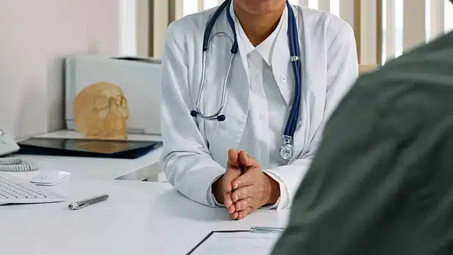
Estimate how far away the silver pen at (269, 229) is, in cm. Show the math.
Opposite edges: (250, 228), (284, 230)
Actual span across the line of sight ≈ 6.2 cm
Span in pixels = √((284 − 250)² + (230 − 228)²) = 34 px
Focal length ≈ 710 px
Depth = focal length × actual span ÷ span in pixels = 710 × 6.2 ÷ 34 = 129.5 cm
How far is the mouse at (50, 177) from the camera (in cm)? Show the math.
Opposite edges: (31, 179), (68, 177)
Actual span across the line of sight ≈ 9.2 cm
Span in pixels = √((68 − 31)² + (179 − 177)²) = 37 px
Depth = focal length × actual span ÷ span in pixels = 710 × 9.2 ÷ 37 = 176.5 cm
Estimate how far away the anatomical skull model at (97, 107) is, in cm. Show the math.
Opposite edges: (100, 81), (100, 139)
Actual span across the line of sight ≈ 20.5 cm
Span in pixels = 139 − 81 = 58 px
Depth = focal length × actual span ÷ span in pixels = 710 × 20.5 ÷ 58 = 250.9 cm
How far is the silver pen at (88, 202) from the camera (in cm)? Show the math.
Opposite edges: (68, 208), (108, 195)
Actual span across the line of sight ≈ 8.9 cm
Span in pixels = √((108 − 68)² + (208 − 195)²) = 42 px
Depth = focal length × actual span ÷ span in pixels = 710 × 8.9 ÷ 42 = 150.5 cm
